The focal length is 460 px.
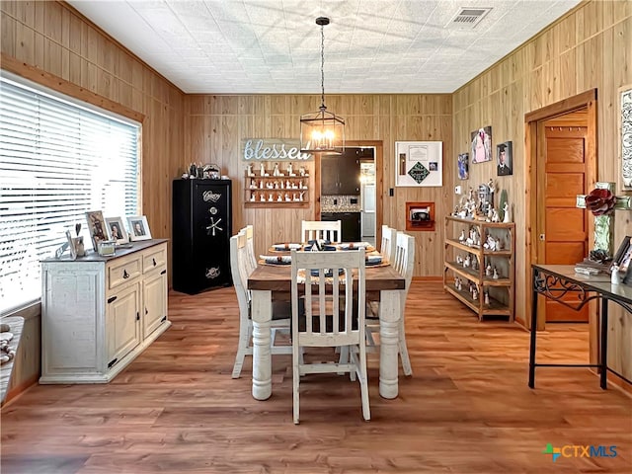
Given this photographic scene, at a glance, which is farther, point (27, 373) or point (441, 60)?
point (441, 60)

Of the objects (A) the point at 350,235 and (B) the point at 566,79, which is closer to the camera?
(B) the point at 566,79

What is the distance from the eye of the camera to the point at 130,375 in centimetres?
334

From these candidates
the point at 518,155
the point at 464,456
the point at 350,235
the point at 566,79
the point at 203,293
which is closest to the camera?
the point at 464,456

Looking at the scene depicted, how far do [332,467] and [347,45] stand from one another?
383 centimetres

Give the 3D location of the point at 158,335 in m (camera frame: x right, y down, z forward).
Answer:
(-1.45, 0.90, 4.27)

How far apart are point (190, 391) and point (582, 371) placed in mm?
2808

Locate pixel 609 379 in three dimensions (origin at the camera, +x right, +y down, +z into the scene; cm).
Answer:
(202, 98, 320)

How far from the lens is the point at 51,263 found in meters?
3.13

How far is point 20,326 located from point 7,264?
4.34 ft

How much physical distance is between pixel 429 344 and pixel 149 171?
3753 millimetres

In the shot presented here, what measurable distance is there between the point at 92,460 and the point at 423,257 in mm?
5526

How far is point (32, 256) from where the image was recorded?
3271mm

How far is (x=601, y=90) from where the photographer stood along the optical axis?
3.31m

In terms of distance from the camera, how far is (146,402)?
2906 mm

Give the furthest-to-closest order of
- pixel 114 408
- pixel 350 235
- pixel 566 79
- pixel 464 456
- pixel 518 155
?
pixel 350 235
pixel 518 155
pixel 566 79
pixel 114 408
pixel 464 456

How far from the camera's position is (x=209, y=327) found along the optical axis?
4.60 meters

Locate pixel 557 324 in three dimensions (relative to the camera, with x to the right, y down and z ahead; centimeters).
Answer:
(246, 89, 474)

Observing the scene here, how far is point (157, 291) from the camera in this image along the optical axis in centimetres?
435

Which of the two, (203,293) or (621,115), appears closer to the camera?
(621,115)

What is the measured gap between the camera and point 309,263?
2.56m

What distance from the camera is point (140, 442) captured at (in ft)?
7.96

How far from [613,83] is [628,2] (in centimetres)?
50
